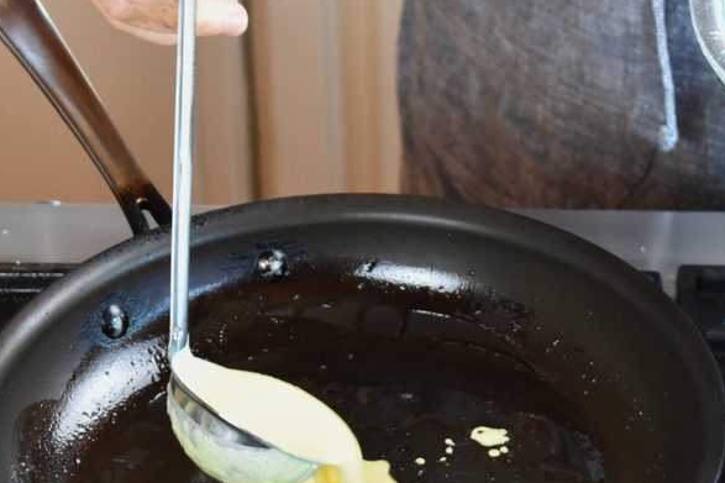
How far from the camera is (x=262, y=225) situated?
0.86m

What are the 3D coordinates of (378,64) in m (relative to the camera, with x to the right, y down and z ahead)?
(0.02, -0.18, 1.81)

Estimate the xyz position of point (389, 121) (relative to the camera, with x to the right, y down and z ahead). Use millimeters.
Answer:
(29, -127, 1856)

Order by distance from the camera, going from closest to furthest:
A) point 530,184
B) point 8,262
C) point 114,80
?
point 8,262
point 530,184
point 114,80

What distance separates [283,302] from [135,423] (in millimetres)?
100

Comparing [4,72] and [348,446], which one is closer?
[348,446]

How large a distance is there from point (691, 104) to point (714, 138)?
26 mm

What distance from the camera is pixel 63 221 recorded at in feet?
3.13

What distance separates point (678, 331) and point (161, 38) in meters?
0.30

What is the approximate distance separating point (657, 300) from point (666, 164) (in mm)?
297

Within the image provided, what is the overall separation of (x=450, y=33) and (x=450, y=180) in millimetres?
110

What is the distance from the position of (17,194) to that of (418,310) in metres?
1.11

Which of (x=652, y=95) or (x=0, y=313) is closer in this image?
(x=0, y=313)

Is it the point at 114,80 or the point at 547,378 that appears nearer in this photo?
the point at 547,378

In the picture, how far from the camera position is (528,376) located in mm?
830

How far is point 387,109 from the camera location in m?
1.84

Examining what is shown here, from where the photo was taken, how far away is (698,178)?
1.08 m

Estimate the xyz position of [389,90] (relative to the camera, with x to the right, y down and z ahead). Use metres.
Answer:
(0.03, -0.16, 1.83)

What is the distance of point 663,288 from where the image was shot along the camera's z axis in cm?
88

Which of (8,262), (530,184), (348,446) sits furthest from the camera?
(530,184)

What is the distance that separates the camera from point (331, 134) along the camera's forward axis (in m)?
1.85

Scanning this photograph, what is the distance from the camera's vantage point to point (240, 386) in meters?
0.80

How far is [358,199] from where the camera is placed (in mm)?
874
